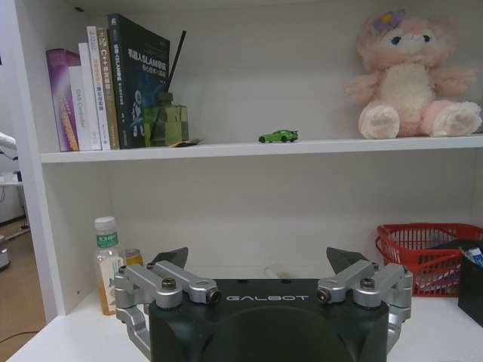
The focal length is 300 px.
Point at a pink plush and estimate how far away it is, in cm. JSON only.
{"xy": [412, 75], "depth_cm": 60.1}
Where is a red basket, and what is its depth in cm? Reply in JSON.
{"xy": [423, 253], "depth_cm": 60.2}
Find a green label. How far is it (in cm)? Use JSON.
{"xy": [107, 240], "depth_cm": 61.1}
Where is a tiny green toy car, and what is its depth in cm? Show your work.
Position in the image: (278, 136)
Edges: (259, 136), (297, 136)
Size in the image = 297 - 259 = 38 px
True size: about 7.7 cm
Distance from the camera = focal length * true size / size in the image = 300 * 7.7 / 38 = 60.8 cm
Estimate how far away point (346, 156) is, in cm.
75.7
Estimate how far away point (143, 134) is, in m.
0.66
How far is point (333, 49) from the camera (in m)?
0.71
